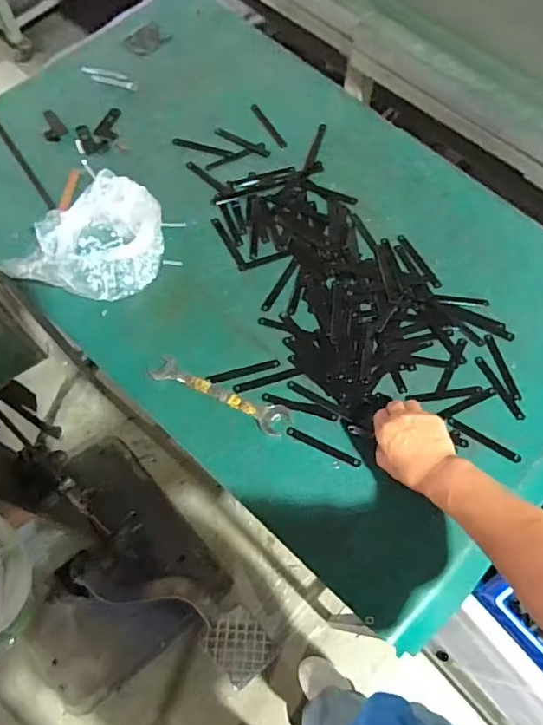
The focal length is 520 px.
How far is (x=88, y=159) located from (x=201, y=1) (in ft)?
1.310

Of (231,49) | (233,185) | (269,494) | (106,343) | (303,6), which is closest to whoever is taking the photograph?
(269,494)

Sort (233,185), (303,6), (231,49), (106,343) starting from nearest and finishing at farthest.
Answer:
1. (106,343)
2. (233,185)
3. (231,49)
4. (303,6)

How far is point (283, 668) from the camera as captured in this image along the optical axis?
4.124 ft

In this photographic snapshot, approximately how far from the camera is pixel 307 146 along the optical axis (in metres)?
0.903

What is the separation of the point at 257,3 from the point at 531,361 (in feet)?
3.269

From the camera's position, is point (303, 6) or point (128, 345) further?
point (303, 6)

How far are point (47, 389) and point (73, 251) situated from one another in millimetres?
981

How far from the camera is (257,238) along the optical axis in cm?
81.8

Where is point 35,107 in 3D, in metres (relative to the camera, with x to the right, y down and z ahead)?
(-0.384, -0.407, 0.955)

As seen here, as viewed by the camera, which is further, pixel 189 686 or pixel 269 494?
pixel 189 686

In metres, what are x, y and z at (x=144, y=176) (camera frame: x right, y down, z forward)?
(-0.193, -0.276, 0.866)

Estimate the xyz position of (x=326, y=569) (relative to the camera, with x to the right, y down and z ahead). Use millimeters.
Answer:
(64, 242, 582)

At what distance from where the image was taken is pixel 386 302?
2.461 feet

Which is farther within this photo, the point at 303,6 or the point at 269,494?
the point at 303,6

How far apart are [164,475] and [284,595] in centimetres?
49.5

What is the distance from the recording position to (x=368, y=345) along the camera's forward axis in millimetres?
723

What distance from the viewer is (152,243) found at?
2.591ft

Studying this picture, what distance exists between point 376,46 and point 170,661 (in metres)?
1.428

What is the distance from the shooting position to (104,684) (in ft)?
4.110

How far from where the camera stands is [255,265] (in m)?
0.797

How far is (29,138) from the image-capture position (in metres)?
0.921

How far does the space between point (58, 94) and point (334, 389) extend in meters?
0.701
